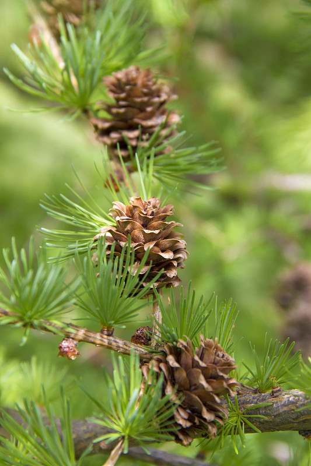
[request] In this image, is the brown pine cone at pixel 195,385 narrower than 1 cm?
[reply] No
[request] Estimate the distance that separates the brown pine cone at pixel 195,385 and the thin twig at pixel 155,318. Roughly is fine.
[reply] Looks like 2 cm.
